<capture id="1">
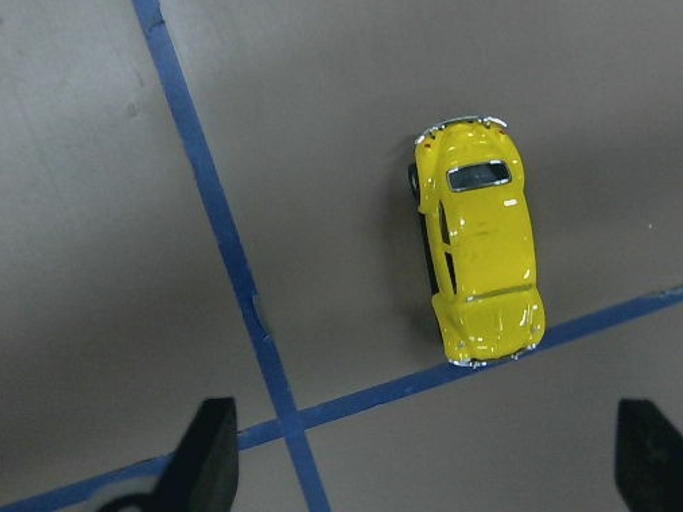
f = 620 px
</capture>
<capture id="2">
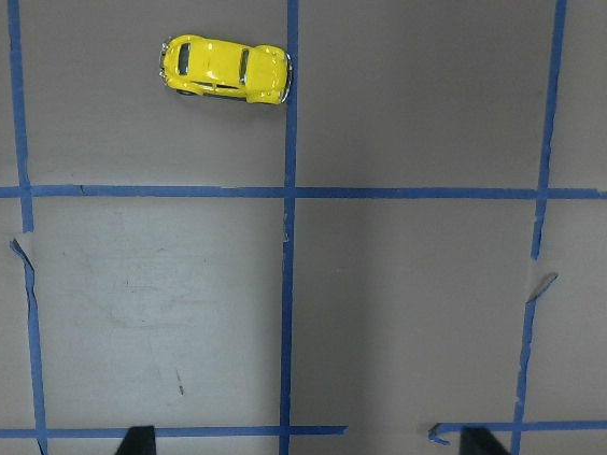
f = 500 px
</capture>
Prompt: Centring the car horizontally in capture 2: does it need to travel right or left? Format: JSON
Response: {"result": "right"}

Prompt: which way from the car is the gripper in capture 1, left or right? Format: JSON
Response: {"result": "left"}

